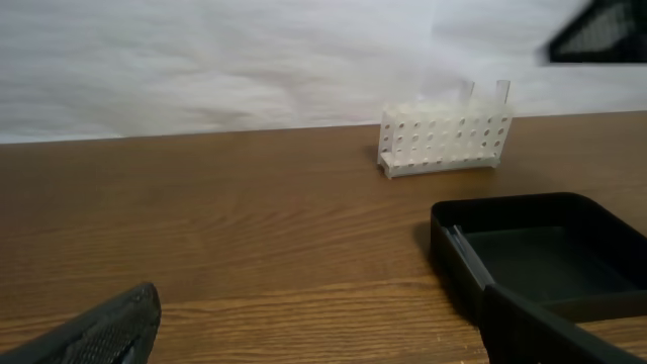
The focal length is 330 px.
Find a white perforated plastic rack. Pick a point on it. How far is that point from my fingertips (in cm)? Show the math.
Where the fingertips would meet: at (317, 304), depth ≈ 9.6 cm
White perforated plastic rack: at (437, 137), depth ≈ 46.4 cm
Forward = object depth - fingertip depth = 46.4 - 9.6 = 36.8 cm
Right of the fingertips ≈ 17.1 cm
Down from the fingertips ≈ -10.1 cm
Total distance = √(forward² + right² + down²) = √(36.8² + 17.1² + (-10.1)²) = 41.8 cm
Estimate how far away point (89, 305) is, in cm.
29.3
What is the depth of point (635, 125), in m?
0.641
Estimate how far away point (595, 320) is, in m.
0.272
